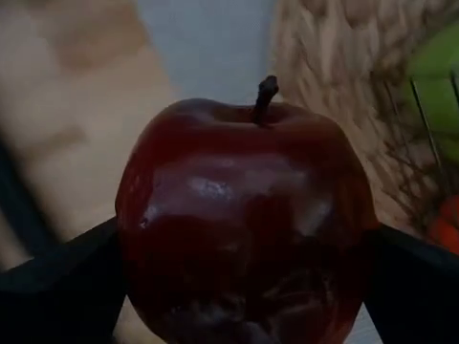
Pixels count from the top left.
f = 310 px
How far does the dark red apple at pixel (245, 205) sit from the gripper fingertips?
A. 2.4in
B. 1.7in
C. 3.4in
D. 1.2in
B
